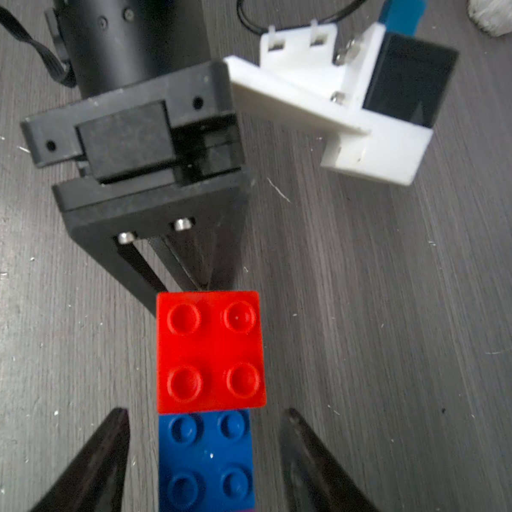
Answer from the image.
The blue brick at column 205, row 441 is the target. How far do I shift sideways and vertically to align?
Left: 0.4 cm / down: 0.2 cm.

